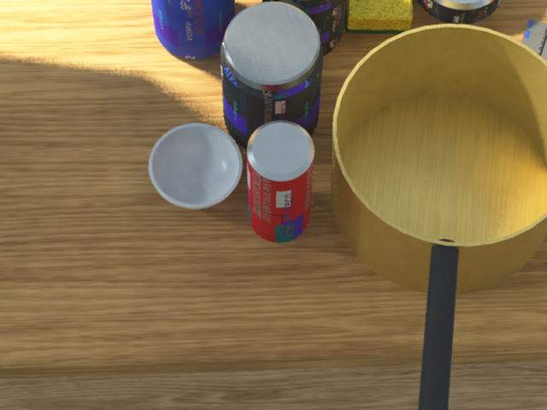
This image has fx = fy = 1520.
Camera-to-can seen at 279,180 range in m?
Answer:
1.18
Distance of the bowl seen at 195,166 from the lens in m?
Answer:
1.32
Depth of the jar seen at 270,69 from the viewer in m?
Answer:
1.22
